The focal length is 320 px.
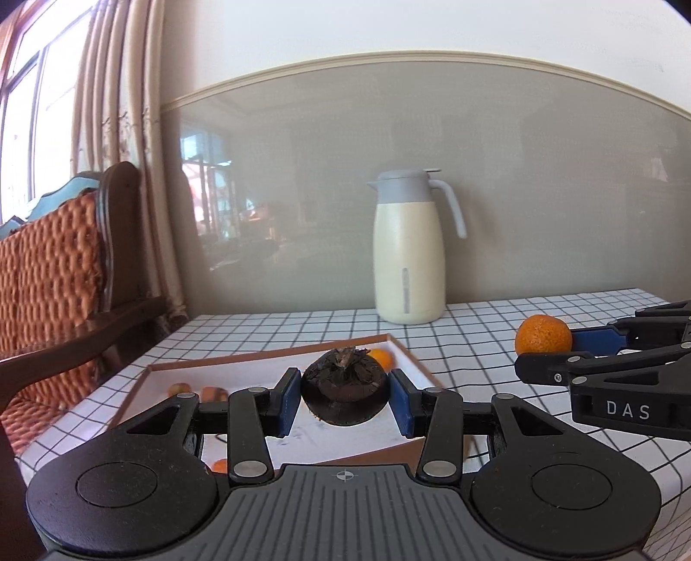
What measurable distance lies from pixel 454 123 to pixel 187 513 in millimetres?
743

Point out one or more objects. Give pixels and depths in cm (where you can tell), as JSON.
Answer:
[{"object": "grey lid", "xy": [404, 188], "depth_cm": 52.5}, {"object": "orange cushion", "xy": [52, 276]}, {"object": "dark purple mangosteen", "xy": [344, 386], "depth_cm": 13.7}]

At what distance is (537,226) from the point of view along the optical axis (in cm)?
63.1

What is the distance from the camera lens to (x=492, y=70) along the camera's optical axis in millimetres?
546

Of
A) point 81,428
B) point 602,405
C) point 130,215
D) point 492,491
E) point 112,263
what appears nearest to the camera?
point 492,491

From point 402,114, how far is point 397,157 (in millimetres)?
101

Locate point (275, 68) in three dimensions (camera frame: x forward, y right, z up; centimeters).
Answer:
(60.2, -16.0, 53.3)

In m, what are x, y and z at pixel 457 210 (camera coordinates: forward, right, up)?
(0.534, 0.199, 0.154)

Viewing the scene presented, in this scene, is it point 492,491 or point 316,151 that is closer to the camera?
point 492,491

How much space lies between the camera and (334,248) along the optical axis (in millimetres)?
703

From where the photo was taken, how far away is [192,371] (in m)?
0.384

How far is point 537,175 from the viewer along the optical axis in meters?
0.601

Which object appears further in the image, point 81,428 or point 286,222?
point 286,222

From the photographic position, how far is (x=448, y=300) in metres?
0.700

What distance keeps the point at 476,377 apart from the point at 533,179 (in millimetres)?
502

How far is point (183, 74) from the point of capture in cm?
63.6

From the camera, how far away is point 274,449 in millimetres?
285

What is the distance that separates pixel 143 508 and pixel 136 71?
96.6 centimetres
